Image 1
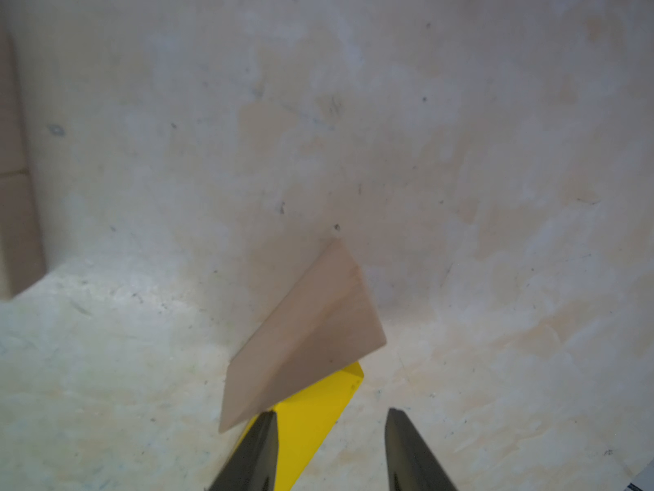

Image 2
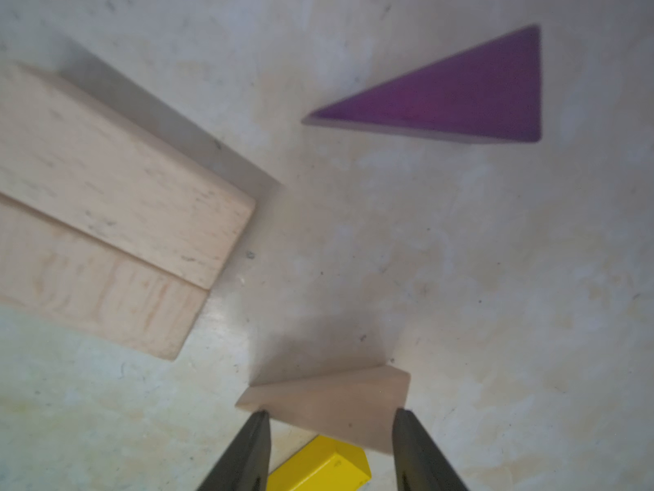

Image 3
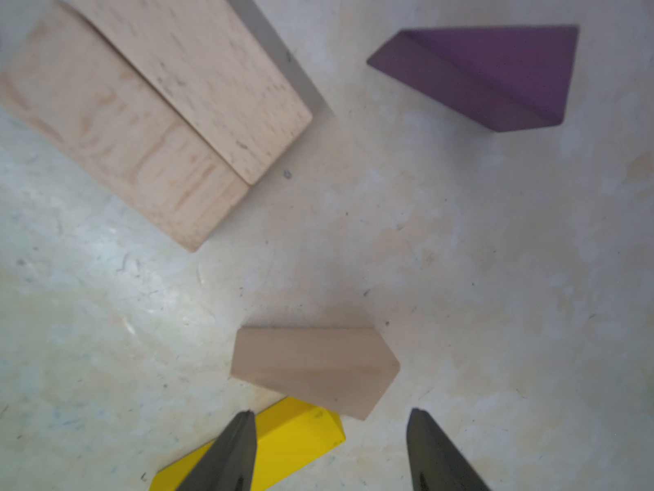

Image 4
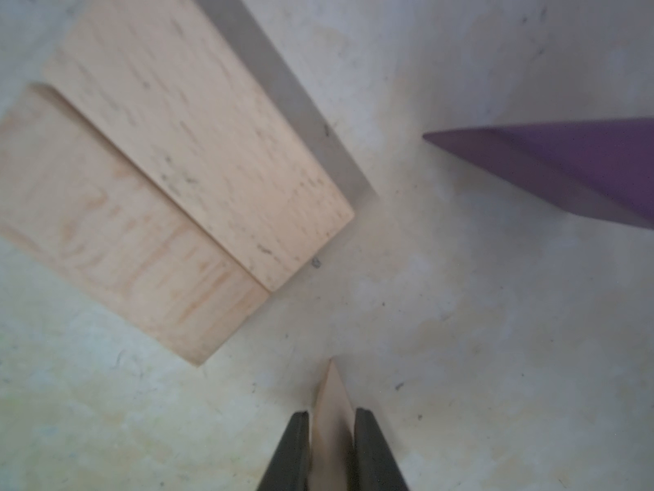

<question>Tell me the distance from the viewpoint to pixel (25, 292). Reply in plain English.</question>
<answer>The depth is 7.5 cm.</answer>
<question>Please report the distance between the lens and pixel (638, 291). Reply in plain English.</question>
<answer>10.9 cm or so.</answer>
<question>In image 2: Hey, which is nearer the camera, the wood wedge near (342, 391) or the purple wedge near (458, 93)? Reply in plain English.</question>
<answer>The purple wedge, I think.</answer>
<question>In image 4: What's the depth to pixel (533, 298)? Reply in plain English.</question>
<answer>Close to 10.2 cm.</answer>
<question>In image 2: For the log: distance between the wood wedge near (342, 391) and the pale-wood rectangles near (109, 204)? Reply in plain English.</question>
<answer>Just about 10.1 cm.</answer>
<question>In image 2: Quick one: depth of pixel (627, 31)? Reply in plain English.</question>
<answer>About 9.6 cm from the camera.</answer>
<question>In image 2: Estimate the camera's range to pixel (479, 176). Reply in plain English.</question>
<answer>It's 10.5 cm away.</answer>
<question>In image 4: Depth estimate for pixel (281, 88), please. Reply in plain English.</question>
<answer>Roughly 7.0 cm.</answer>
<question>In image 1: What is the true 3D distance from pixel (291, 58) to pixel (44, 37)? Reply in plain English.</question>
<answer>approx 5.7 cm</answer>
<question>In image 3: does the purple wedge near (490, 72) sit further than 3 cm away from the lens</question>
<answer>Yep</answer>
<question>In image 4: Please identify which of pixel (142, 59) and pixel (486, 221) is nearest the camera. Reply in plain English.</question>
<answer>Pixel (142, 59).</answer>
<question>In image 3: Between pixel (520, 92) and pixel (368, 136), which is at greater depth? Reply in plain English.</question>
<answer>pixel (368, 136)</answer>
